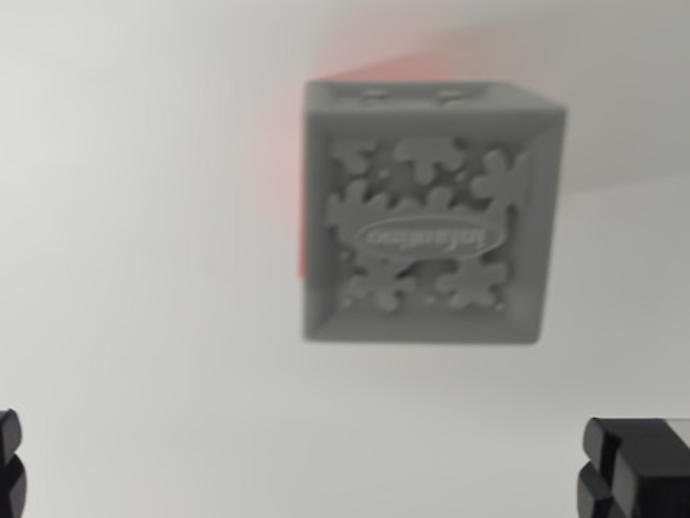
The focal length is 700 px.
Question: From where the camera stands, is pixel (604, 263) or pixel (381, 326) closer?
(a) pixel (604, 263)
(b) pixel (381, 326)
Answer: b

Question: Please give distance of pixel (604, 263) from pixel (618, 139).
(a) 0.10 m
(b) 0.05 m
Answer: b

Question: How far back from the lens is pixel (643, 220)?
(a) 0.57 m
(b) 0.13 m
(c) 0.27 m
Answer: c

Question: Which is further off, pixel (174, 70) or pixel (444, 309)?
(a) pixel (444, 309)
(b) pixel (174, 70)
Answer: b

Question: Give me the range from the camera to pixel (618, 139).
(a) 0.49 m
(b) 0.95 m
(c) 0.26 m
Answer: c

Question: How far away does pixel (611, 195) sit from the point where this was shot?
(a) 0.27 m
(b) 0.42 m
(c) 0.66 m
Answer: a

